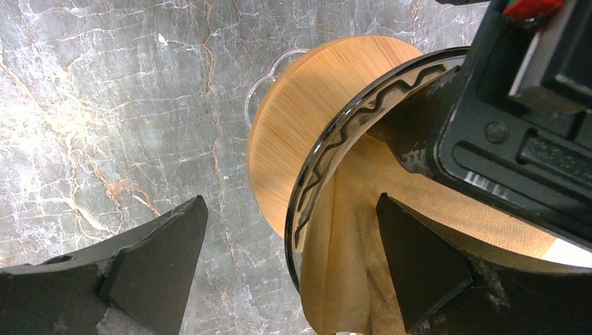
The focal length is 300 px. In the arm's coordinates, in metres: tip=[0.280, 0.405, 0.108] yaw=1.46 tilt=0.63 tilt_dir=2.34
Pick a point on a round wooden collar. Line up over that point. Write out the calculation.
Round wooden collar: pixel (327, 76)
Going straight down, the gripper lands at: (290, 201)
Offset right in the picture ≈ 0.020 m
Offset up in the picture ≈ 0.059 m
Picture right, in the arm's axes = (cos(yaw), sin(yaw)) = (cos(1.46), sin(1.46)) = (0.111, 0.994)
Picture up, in the arm's axes = (-sin(yaw), cos(yaw)) = (-0.994, 0.111)
Move = offset right × picture right + offset up × picture up = 0.020 × (0.111, 0.994) + 0.059 × (-0.994, 0.111) = (-0.056, 0.026) m
Target = tip + move = (0.280, 0.405) + (-0.056, 0.026) = (0.224, 0.431) m
Length of the move = √((-0.056)² + 0.026²) = 0.062 m
Lined up already (within 0.02 m)? 0.062 ≥ 0.02, so no
